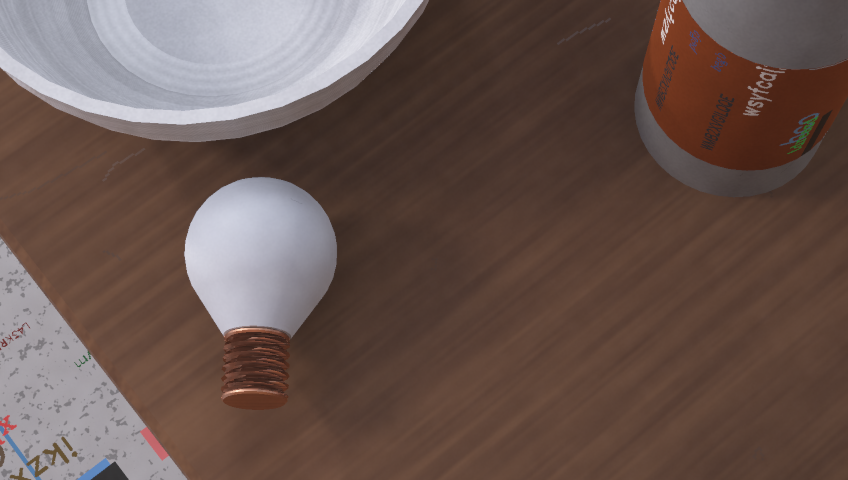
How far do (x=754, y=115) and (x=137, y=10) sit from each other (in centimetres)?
14.6

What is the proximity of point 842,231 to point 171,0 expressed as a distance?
163mm

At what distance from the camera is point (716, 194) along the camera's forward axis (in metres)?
0.347

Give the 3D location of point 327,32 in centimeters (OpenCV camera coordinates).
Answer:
(-2.2, -4.8, 35.7)

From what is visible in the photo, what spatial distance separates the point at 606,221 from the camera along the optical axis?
34.5 centimetres

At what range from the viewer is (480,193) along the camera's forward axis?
34.8 cm

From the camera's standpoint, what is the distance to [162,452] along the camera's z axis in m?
1.014

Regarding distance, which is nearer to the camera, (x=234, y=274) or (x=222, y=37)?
(x=234, y=274)

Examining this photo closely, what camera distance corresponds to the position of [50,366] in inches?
40.77

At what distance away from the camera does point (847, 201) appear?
34.7 centimetres

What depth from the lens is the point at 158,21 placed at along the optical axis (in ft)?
1.178

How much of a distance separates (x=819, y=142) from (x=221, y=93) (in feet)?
0.440

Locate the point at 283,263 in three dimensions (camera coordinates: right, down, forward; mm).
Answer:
(-28, 5, 311)

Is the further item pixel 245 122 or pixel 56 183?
pixel 56 183

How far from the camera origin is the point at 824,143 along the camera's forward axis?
352 mm

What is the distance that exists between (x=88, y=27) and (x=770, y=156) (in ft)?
0.516

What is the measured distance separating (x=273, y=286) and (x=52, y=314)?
77.2cm

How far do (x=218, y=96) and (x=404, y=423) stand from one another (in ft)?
0.284

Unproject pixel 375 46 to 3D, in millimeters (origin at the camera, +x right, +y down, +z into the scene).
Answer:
(-10, -39, 310)

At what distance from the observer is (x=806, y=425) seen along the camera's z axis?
12.91 inches

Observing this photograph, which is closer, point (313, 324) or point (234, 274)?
point (234, 274)
